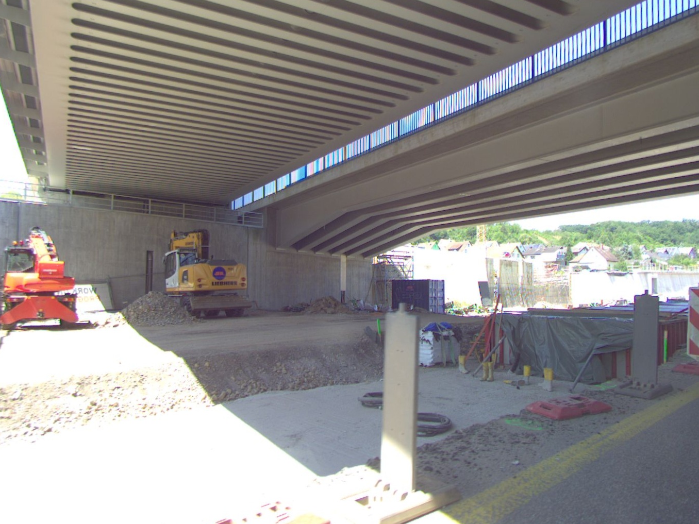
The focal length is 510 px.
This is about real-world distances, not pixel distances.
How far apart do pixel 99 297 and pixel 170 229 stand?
577 cm

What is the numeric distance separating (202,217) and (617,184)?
2417 centimetres

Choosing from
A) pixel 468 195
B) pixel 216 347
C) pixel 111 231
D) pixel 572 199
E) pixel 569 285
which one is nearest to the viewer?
pixel 216 347

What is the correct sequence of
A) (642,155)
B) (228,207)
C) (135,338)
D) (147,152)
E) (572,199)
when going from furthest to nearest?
(228,207)
(572,199)
(147,152)
(642,155)
(135,338)

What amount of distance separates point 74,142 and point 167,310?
7866mm

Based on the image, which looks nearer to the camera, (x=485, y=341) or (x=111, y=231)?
(x=485, y=341)

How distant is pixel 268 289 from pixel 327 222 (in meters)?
7.65

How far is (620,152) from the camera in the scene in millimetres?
16855

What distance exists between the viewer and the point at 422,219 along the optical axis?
33444 mm

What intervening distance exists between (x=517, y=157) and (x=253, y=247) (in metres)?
20.9

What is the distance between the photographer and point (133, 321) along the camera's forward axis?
58.8 feet

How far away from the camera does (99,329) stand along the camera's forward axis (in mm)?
16609

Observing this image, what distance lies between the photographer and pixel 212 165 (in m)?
24.4

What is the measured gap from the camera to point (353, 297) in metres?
38.2

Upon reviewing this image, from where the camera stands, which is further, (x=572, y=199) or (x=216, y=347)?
(x=572, y=199)

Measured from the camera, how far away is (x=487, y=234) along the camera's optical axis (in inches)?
3150

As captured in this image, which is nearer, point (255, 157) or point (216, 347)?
point (216, 347)

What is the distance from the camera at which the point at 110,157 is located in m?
22.6

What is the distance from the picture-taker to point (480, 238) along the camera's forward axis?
261ft

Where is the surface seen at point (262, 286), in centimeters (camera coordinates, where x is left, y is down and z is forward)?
(605, 161, 3519)

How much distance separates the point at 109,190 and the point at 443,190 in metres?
20.4

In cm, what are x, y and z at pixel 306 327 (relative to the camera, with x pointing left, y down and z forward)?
(150, 221, 1780)

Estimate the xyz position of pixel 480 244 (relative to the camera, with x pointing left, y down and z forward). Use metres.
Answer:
(-19.13, -2.37, 75.66)
